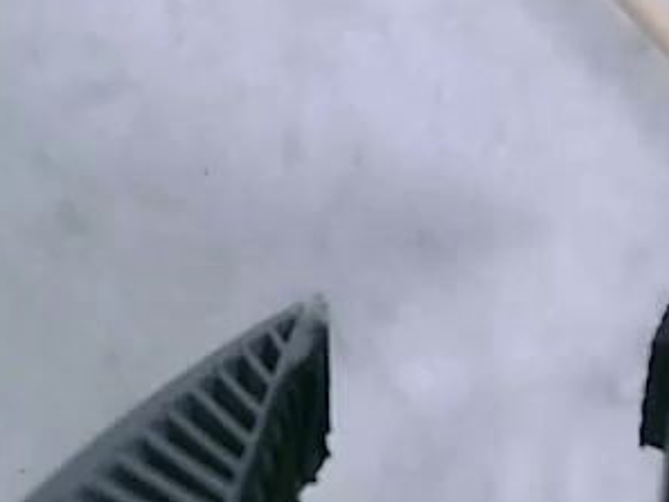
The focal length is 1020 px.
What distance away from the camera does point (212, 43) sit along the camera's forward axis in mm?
155

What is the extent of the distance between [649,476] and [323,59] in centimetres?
7.9

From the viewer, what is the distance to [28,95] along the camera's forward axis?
15.8 cm

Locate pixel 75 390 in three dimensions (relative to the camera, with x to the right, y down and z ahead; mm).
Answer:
(-40, 21, 163)

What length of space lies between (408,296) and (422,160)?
2.1 cm

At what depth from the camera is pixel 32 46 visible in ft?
0.516

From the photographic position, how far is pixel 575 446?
0.513 feet

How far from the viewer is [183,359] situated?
0.527 ft

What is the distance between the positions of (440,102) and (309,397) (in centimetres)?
5.3

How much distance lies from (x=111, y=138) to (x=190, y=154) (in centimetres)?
1.3

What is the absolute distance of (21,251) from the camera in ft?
0.529

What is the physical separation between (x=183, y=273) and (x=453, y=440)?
0.048m

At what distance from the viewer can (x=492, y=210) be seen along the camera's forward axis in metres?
0.154

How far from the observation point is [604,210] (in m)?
0.152

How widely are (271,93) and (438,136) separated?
1.03 inches

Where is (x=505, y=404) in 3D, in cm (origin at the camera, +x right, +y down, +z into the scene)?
(2.6, 2.3, 15.7)

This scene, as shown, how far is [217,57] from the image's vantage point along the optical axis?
155 mm

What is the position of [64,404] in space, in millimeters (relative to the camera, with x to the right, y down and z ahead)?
(-42, 23, 163)
